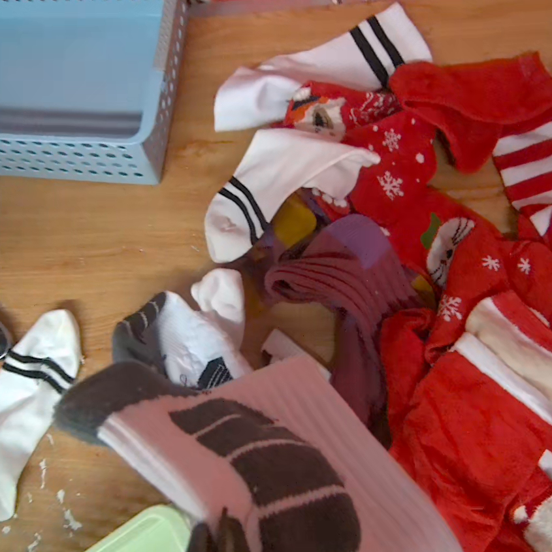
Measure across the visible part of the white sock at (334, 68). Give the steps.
Physical size ≈ 21.8 cm
Edge pixels: (214, 118), (419, 34)
Size in pixels = √((419 − 214)² + (118 − 34)²) = 222 px
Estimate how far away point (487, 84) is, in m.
0.39
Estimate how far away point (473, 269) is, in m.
0.32
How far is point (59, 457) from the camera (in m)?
0.38
